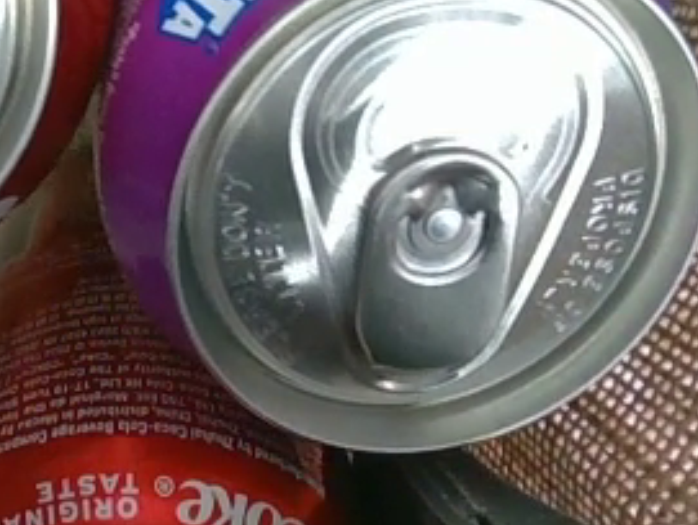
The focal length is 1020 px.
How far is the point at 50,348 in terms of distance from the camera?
0.120 metres

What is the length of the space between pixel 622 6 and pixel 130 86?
43 millimetres

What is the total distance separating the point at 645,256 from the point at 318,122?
3.7cm

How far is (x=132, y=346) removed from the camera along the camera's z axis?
0.393ft

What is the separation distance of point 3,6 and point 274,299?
0.118 ft

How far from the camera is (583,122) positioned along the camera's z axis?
0.096 meters

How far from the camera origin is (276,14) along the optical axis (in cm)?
8.4

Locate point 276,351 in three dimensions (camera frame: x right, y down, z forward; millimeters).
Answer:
(-7, 9, 97)

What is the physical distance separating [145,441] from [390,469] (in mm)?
31

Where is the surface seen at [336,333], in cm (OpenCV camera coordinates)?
(-0.1, 0.7, 9.7)

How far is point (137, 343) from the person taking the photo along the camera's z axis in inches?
4.72

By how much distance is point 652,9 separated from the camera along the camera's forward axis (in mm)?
93

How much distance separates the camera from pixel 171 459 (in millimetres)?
107

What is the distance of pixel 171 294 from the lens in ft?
0.308

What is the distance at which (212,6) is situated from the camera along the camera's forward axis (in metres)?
0.088

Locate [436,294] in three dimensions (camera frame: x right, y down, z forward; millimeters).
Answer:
(8, 3, 98)

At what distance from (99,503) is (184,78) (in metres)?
0.044

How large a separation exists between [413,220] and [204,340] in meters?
0.022
